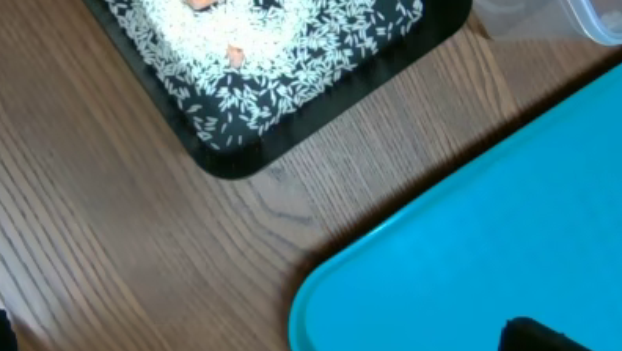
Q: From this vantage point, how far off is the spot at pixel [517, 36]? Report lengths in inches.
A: 12.8 inches
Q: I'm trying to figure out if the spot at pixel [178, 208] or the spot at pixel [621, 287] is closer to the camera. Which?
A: the spot at pixel [178, 208]
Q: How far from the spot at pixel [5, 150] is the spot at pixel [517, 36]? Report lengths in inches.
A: 12.4 inches
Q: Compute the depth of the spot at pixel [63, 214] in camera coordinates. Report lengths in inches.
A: 11.5 inches
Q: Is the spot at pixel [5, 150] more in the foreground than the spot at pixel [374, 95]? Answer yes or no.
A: yes
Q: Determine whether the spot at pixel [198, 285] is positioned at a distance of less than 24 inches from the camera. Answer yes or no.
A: yes
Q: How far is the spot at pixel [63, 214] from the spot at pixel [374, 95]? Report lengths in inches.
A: 8.1 inches
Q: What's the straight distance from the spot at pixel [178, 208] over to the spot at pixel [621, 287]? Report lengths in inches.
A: 13.1 inches
